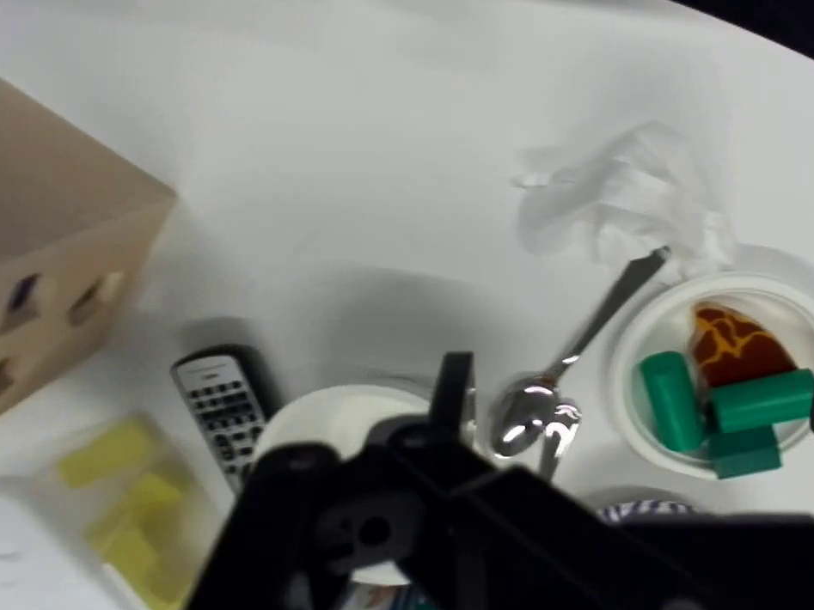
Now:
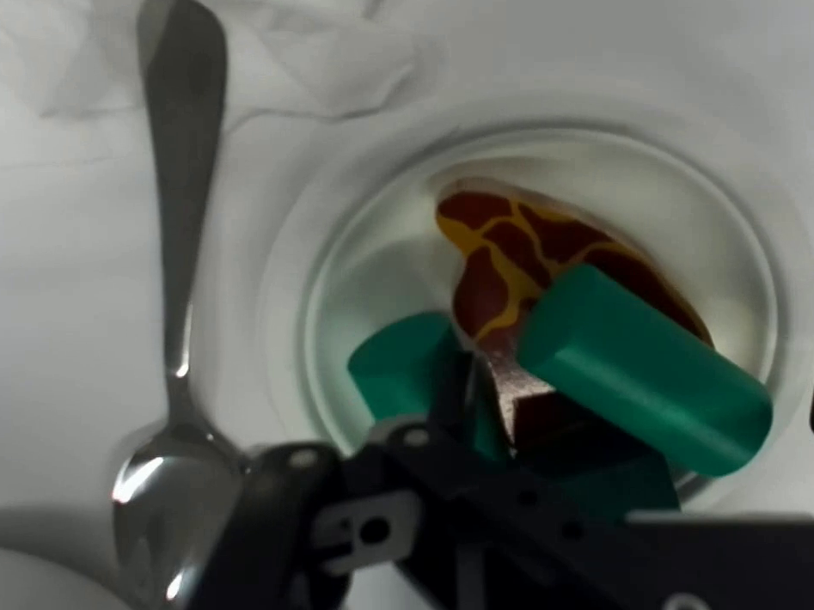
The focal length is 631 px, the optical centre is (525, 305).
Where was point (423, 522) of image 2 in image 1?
on the gripper
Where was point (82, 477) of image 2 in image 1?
[476, 384]
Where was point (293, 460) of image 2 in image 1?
on the gripper
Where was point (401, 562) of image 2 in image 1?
on the gripper
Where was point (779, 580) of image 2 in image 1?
on the gripper
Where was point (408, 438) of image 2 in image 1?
on the gripper
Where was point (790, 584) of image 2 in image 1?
on the gripper
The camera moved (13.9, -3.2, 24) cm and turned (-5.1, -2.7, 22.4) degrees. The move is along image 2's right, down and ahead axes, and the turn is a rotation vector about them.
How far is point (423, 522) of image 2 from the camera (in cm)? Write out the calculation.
Match in image 1: it moves with the camera, so can't triangulate
Estimated depth ≈ 11.4 cm
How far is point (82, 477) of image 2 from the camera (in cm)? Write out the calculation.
Match in image 1: (476, 384)
Lens distortion: small
With the camera's turn undone = (476, 384) rotated by (5.1, 2.7, -22.4) degrees = (528, 336)
Disparity in x = 528 − 82 = 446 px
Pixels from centre = 528 − 525 = 3 px
Depth = (focal length × move right − pixels from centre × move ahead) ÷ disparity = (631 × 13.9 − 3 × 24) ÷ 446 = (8770.9 − 72) ÷ 446 = 8698.9 ÷ 446 = 19.5 cm
